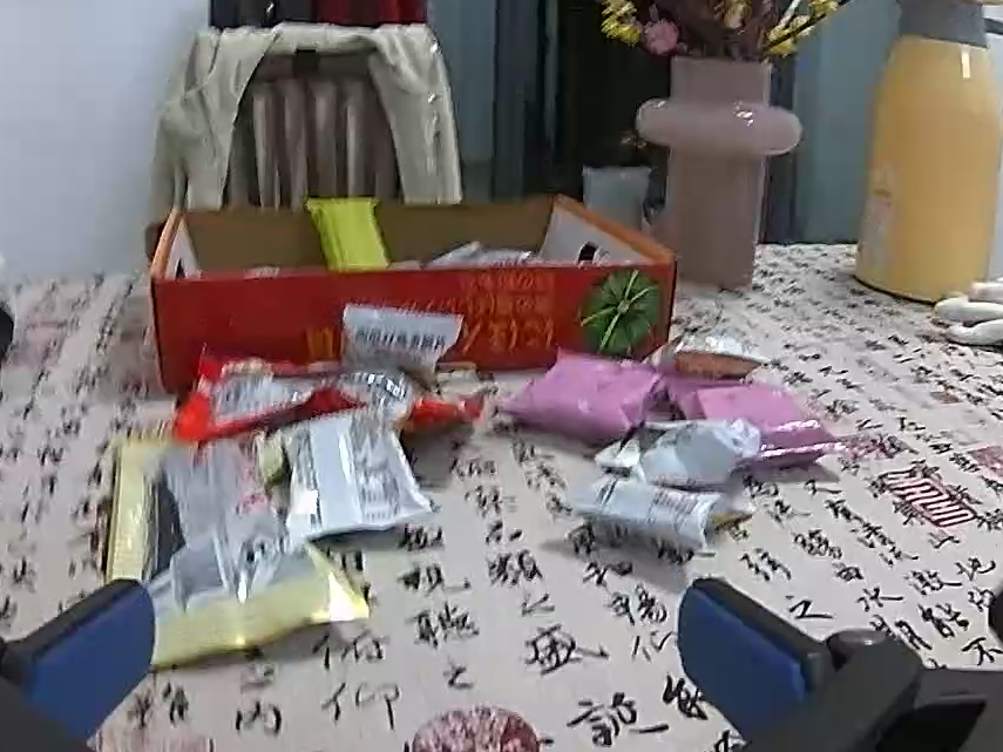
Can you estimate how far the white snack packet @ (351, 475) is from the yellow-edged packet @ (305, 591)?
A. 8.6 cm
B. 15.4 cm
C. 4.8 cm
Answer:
A.
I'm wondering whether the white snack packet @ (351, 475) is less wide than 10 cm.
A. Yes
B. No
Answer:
A.
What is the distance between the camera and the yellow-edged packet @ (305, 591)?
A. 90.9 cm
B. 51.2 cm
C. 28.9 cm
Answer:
C.
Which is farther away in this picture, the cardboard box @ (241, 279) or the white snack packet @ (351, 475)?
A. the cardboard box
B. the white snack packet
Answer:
A.
